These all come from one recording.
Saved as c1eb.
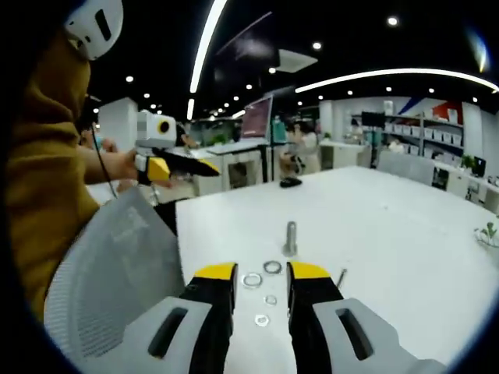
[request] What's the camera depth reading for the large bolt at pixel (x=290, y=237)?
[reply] approx. 30.5 cm
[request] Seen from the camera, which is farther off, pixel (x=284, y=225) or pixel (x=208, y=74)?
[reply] pixel (x=208, y=74)
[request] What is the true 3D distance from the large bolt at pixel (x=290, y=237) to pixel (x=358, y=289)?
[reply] approx. 16.6 cm
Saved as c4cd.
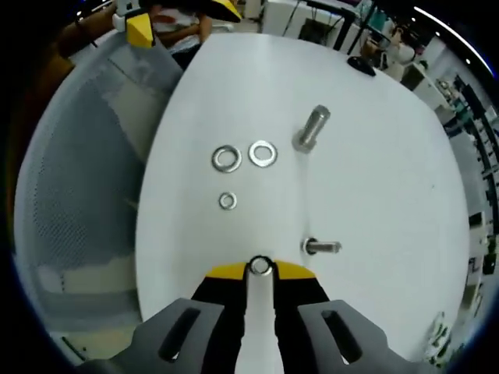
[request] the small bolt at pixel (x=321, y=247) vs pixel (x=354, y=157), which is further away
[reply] pixel (x=354, y=157)
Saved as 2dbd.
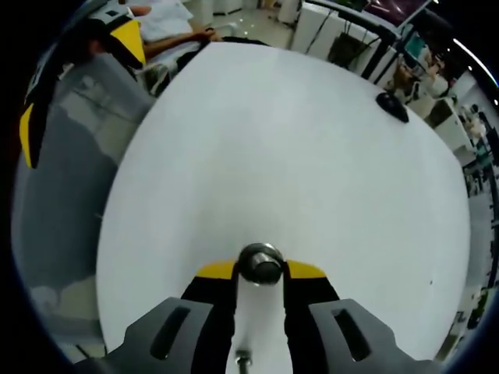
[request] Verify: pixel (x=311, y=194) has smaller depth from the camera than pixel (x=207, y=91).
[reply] yes
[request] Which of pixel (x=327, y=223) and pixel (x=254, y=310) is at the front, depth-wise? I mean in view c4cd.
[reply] pixel (x=254, y=310)
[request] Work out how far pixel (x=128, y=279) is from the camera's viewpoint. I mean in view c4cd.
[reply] approx. 14.6 cm
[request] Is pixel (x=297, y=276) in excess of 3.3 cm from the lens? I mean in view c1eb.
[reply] yes
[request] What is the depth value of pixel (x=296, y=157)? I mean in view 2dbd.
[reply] approx. 19.2 cm
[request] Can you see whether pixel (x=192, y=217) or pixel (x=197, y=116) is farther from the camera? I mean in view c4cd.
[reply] pixel (x=197, y=116)
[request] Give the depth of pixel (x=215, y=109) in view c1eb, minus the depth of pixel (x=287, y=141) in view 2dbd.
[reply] 439.7 cm
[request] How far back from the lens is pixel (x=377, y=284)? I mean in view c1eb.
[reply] approx. 18.6 cm
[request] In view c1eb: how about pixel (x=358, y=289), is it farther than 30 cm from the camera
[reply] no
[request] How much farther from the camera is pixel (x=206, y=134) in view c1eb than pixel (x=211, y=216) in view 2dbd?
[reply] 432.9 cm
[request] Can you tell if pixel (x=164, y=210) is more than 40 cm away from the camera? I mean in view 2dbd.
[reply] no
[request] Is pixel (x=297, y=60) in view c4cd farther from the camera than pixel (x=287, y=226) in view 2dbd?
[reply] yes
